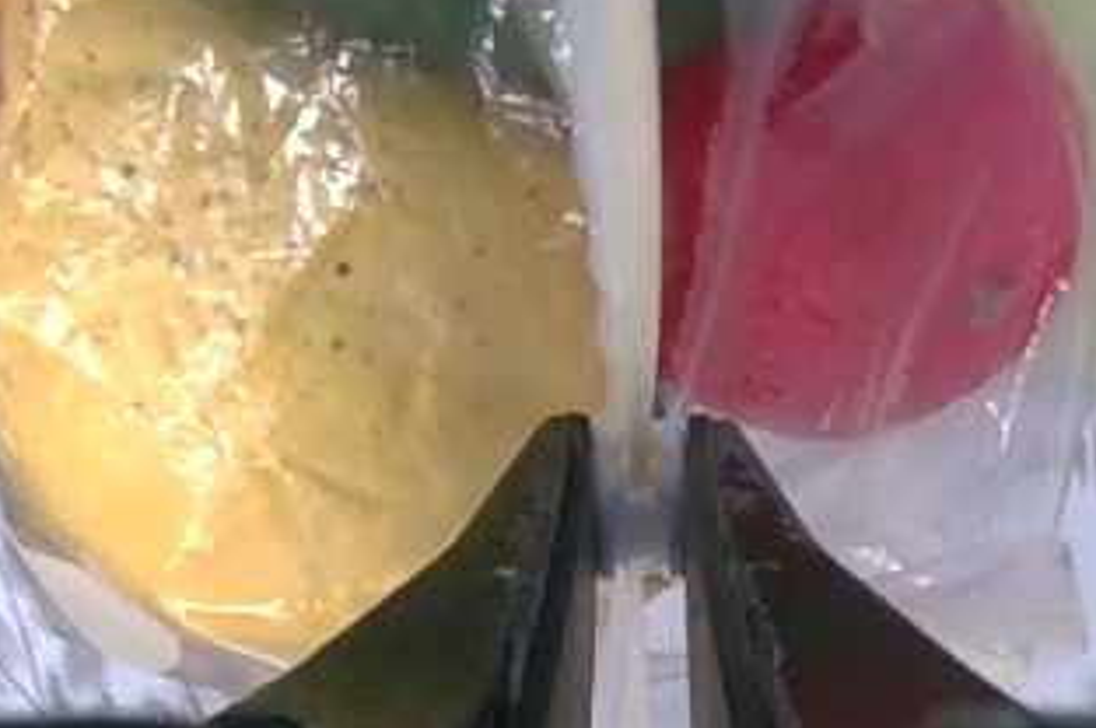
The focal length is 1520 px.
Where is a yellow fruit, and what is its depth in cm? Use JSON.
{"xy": [274, 288], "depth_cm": 14.7}
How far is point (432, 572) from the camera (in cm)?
9.9
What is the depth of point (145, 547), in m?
0.15
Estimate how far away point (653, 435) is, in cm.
14.1
